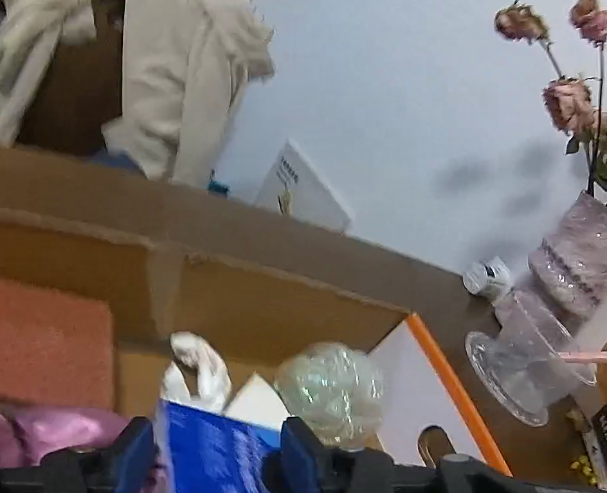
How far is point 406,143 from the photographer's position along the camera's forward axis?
3.574 ft

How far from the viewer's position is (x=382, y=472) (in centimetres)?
9.2

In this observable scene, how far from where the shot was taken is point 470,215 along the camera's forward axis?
2.985 ft

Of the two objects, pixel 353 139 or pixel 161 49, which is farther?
pixel 353 139

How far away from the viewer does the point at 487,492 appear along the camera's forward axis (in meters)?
0.084

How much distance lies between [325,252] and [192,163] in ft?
1.653

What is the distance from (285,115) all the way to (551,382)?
125.1cm

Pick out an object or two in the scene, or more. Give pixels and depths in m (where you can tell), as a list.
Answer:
- glass dish (524,376)
- folded salmon towel (9,338): 0.179 m
- blue tissue pack (222,466): 0.194 m

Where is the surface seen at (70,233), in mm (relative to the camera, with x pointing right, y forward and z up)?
(-109, 209, 9)

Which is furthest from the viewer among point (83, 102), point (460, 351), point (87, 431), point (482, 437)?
point (83, 102)

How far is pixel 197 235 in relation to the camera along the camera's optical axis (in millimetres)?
406

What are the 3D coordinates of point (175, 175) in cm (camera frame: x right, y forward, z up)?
(-24.8, 92.3, 14.5)

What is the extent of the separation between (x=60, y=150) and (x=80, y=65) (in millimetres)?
174

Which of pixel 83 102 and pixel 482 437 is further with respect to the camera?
pixel 83 102

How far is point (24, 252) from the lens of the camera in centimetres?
20.2

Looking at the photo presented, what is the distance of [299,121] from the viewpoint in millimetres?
1458

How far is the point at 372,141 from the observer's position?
1.181 m

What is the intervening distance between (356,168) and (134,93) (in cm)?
58.5
